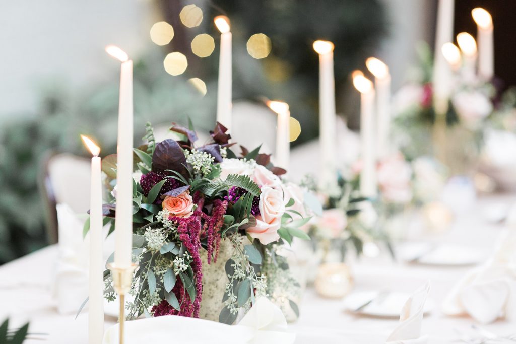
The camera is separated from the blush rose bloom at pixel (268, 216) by 0.996 meters.
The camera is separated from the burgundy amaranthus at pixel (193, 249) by 0.966 meters.
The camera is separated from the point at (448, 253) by 1.570 meters.
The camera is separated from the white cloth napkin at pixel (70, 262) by 1.217 meters.
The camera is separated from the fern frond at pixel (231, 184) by 1.000 meters.
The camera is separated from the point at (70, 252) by 1.214 meters.
